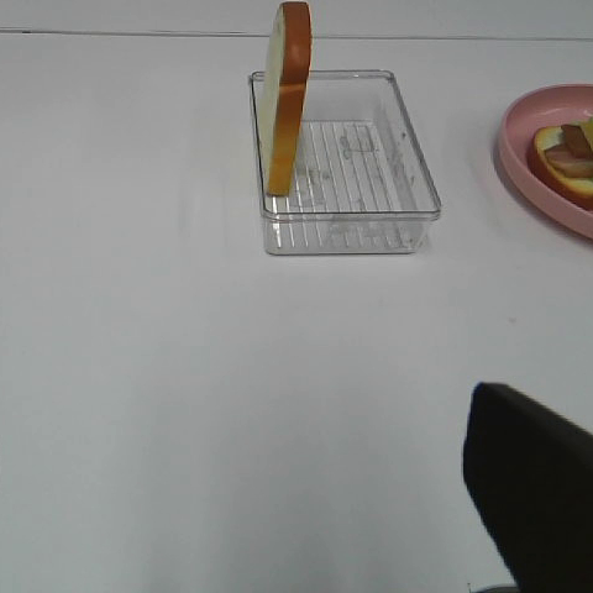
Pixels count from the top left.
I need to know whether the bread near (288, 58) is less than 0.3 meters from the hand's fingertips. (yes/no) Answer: no
